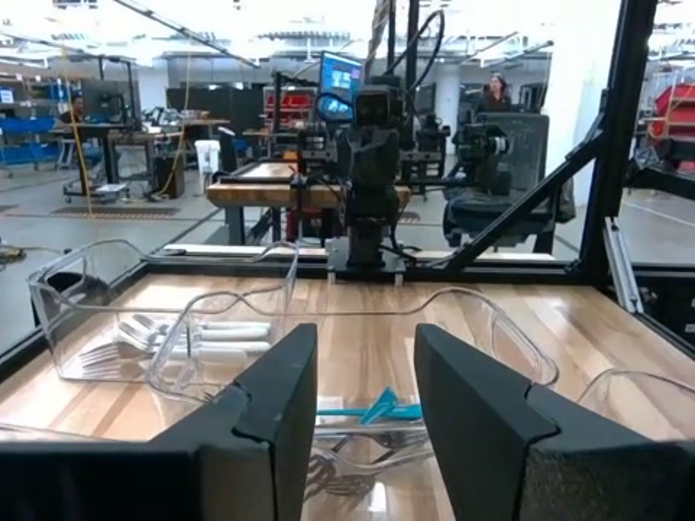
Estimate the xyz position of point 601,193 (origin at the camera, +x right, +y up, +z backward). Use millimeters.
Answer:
(384, 102, -723)

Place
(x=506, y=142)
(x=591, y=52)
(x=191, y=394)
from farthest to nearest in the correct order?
(x=591, y=52), (x=506, y=142), (x=191, y=394)

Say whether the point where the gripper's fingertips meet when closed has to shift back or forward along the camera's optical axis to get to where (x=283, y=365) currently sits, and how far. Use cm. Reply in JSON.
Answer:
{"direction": "back", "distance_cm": 3.0}

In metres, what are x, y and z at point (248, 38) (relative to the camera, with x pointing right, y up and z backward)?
(-1.049, 2.343, -4.899)

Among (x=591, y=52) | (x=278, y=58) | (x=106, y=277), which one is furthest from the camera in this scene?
(x=278, y=58)

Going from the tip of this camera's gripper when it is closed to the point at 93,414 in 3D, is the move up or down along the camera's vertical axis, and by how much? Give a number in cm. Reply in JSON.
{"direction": "down", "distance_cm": 11.7}

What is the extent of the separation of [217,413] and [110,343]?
0.52m

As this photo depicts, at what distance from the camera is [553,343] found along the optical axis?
0.57 meters

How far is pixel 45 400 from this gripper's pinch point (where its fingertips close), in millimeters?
439

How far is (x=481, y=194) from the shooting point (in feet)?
9.61

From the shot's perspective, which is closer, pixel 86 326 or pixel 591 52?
pixel 86 326

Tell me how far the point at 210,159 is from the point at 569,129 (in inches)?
147.42

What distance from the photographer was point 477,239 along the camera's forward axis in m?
0.76

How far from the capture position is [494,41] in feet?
15.39

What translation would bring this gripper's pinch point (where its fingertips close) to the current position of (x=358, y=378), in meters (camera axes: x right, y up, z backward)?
(0.005, -0.101, -0.373)

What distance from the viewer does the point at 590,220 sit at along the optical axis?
2.433 ft

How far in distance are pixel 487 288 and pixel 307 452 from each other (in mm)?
697

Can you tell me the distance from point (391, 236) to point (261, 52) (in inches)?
187.72

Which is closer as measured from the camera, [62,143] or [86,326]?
[86,326]

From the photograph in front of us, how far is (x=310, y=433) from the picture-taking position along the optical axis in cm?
9.2

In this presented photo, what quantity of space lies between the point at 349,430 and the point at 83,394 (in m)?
0.26

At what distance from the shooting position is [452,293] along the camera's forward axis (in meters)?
0.72

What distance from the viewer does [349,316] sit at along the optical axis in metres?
0.63

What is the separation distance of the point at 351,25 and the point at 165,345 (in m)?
5.06

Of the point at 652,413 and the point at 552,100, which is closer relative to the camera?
the point at 652,413

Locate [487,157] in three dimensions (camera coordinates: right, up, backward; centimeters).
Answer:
(55.1, 40.9, -187.9)

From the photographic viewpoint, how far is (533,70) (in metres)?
4.80
